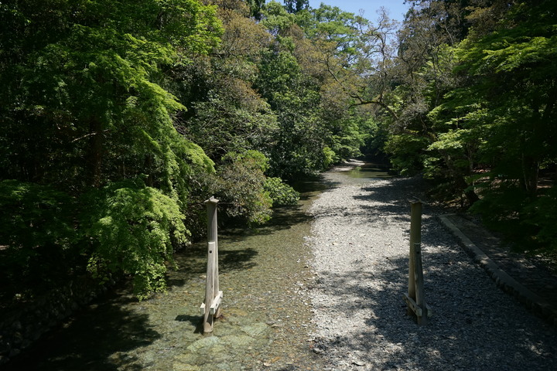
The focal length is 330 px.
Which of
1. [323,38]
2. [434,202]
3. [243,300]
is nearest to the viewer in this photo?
[243,300]

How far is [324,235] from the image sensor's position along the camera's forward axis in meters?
13.5

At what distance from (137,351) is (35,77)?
4.89 m

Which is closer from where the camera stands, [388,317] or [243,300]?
[388,317]

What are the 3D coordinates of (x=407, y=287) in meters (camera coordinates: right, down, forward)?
(3.17, 2.50, 8.23)

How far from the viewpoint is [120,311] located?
24.8 ft

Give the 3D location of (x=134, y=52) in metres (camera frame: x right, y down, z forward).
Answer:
(-2.85, -2.63, 6.60)

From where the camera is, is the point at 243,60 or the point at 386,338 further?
the point at 243,60

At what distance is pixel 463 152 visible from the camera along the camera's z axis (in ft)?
49.3

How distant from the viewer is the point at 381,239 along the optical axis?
12281 mm

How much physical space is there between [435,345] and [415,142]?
15.7m

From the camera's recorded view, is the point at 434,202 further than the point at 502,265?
Yes

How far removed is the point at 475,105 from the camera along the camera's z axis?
34.8ft

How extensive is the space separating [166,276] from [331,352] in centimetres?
551

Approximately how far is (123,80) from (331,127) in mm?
18441

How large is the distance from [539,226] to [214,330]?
6110 mm

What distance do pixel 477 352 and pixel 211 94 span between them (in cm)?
1121

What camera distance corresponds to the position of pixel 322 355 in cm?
587

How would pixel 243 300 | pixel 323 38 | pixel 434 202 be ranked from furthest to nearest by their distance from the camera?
pixel 323 38, pixel 434 202, pixel 243 300

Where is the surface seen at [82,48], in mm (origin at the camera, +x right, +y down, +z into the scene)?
(-3494, -2447, 5961)

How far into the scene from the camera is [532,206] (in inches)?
203

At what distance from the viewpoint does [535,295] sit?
6699 millimetres

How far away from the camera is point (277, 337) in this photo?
21.4 feet
